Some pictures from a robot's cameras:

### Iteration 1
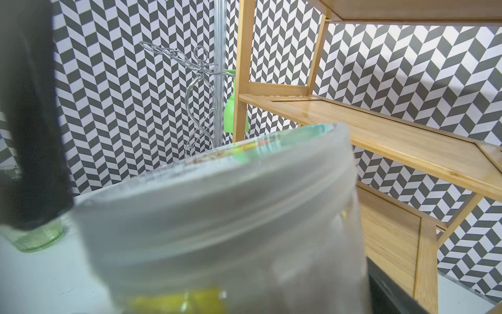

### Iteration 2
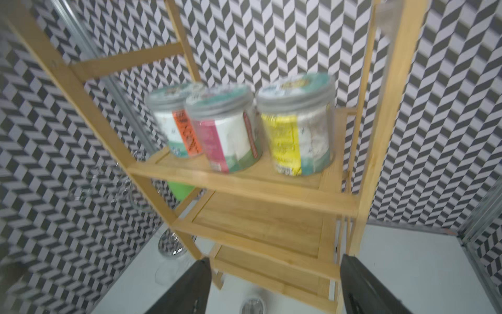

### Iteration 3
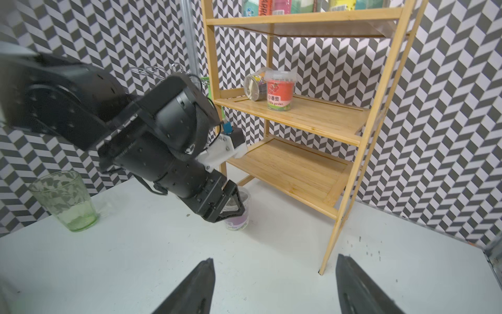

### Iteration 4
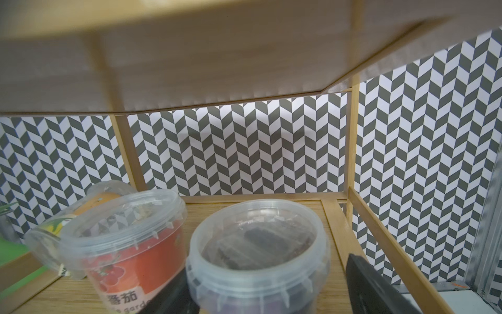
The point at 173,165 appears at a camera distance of forty-one centimetres.
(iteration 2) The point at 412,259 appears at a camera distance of fifty-three centimetres.
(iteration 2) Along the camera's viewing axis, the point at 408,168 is fifty-one centimetres out.
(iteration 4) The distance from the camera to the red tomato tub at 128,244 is ten centimetres.
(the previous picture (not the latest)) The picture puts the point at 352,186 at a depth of twenty-nine centimetres.
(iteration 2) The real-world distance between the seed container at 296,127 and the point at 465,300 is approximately sixty-six centimetres.
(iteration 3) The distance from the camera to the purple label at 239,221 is forty-seven centimetres.
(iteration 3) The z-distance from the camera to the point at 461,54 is thirty-nine centimetres.
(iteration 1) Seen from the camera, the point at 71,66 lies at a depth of forty-three centimetres.
